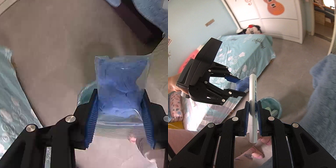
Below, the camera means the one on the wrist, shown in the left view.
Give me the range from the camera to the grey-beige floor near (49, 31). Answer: Depth: 101.4 centimetres.
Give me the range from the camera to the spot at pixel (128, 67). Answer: Depth: 10.6 centimetres.
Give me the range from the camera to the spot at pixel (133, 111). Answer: Depth: 11.1 centimetres.
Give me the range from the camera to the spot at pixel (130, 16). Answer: Depth: 76.8 centimetres.
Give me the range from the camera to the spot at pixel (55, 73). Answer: Depth: 95.1 centimetres.
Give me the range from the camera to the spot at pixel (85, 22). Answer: Depth: 96.5 centimetres.
